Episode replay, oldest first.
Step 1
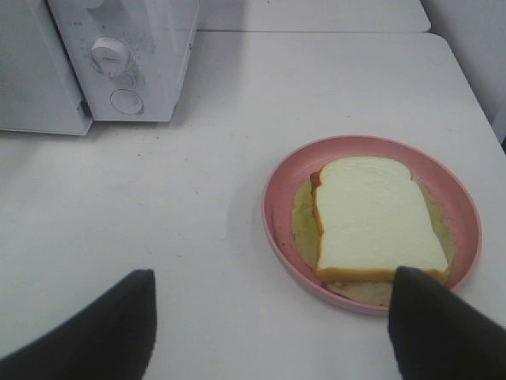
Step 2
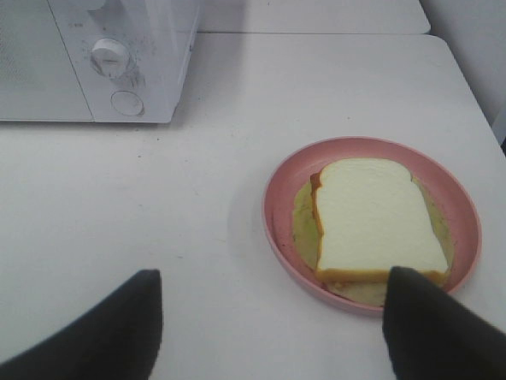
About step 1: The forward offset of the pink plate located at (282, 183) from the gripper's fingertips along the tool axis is 0.32 m.
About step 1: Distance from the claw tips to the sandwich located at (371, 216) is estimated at 0.28 m.
